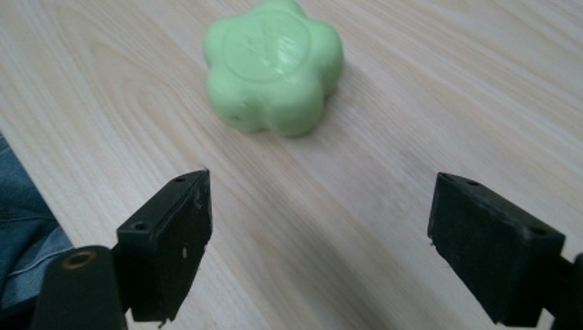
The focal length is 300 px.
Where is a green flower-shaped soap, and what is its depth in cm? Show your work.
Location: (272, 50)
Endpoints: (209, 68), (341, 68)
Size in the image = 341 − 209 = 132 px
True size ≈ 5.8 cm
Distance from the camera = focal length × true size / size in the image = 300 × 5.8 / 132 = 13.2 cm
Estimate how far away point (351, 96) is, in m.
0.156
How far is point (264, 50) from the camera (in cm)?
12.7
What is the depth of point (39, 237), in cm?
27.6
